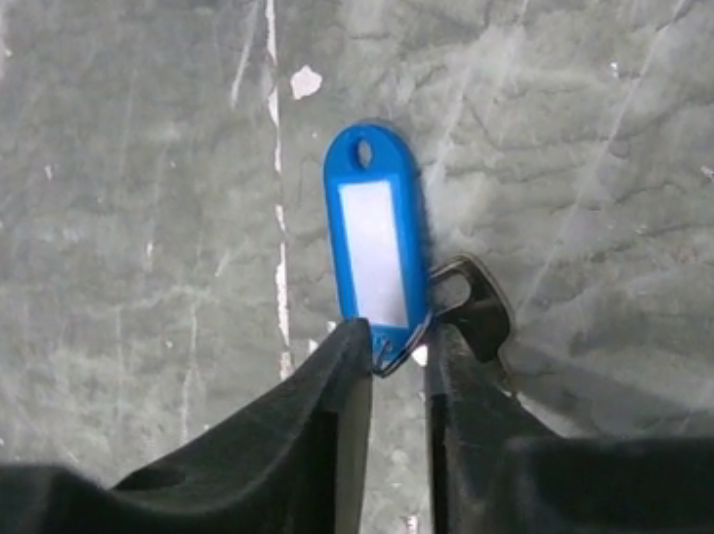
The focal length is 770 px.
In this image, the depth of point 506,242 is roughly 0.141m.
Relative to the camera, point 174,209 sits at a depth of 0.200m.
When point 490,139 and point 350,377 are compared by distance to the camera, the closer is point 350,377.
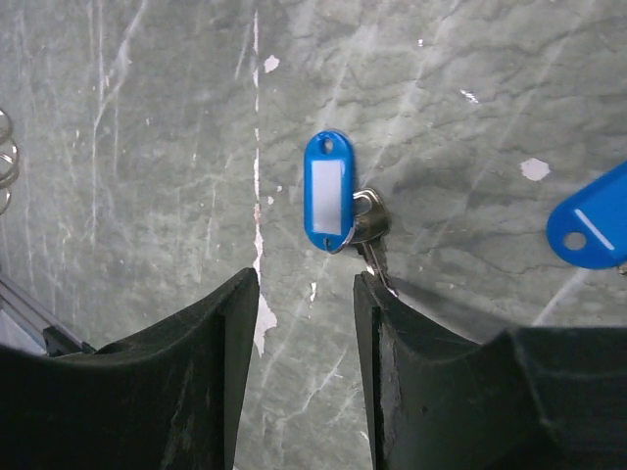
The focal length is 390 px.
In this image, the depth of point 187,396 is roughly 0.076m.
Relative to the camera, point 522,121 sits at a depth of 0.114m.
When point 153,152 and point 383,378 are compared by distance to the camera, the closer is point 383,378.
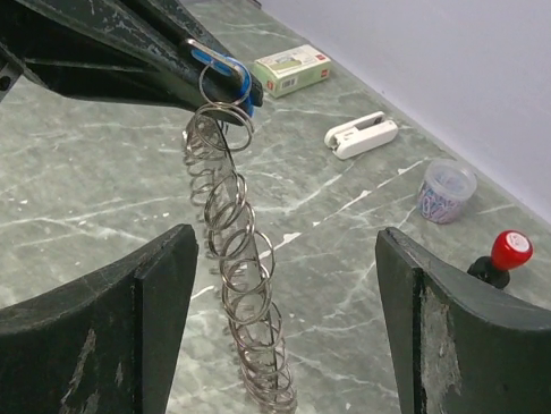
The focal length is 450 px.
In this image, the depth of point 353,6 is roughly 0.679m.
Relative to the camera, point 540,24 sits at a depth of 0.480m.
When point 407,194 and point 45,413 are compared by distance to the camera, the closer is point 45,413.
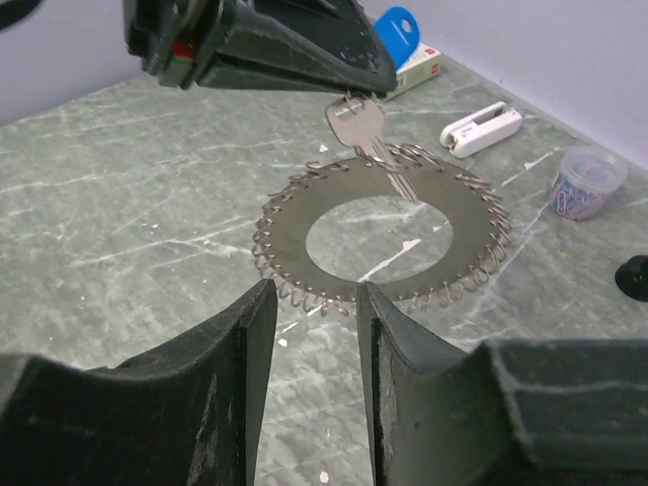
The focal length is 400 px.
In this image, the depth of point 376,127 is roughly 0.169m.
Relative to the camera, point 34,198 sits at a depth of 0.475m.
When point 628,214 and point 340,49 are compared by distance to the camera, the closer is point 340,49.
